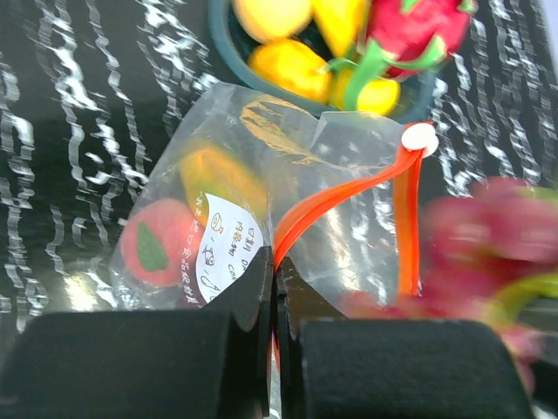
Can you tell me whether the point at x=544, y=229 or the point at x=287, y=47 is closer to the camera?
It's the point at x=544, y=229.
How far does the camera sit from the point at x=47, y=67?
It's about 31.9 cm away.
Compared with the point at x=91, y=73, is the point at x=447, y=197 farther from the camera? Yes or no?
yes
